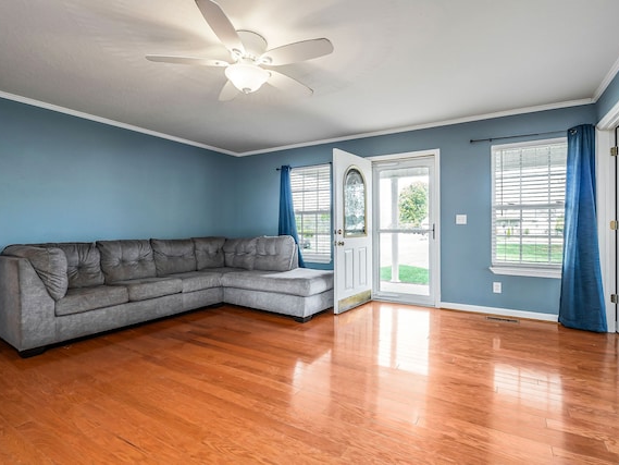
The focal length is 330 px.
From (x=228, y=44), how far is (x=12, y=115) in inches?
118

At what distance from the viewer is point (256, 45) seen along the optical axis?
2465 mm

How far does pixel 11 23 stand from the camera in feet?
7.58

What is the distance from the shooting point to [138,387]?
7.73 feet

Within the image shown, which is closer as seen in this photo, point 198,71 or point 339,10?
point 339,10

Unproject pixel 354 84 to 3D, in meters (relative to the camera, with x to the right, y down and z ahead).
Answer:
(0.44, -1.45, 3.19)

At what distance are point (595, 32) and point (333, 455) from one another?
326 centimetres

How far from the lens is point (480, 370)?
2.49 meters

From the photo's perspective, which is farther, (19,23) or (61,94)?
(61,94)

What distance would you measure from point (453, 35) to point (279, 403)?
280cm

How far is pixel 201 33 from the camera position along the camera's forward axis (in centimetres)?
237

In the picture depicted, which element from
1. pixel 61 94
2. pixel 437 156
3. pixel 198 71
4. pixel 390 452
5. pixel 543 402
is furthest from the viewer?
pixel 437 156

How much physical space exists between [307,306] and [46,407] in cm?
242

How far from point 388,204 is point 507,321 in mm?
2179

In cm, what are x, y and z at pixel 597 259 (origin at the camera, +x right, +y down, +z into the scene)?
(299, 28, 328)

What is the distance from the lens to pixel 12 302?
3.01m

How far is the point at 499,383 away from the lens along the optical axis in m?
2.28

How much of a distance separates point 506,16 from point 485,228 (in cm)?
253

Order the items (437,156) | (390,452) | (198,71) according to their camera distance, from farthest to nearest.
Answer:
(437,156) > (198,71) > (390,452)

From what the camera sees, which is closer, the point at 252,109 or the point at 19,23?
the point at 19,23

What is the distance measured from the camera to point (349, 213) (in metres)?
4.43

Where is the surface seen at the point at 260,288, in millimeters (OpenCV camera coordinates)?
(-628, 718, 4272)

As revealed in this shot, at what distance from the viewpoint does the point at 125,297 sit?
3629 mm
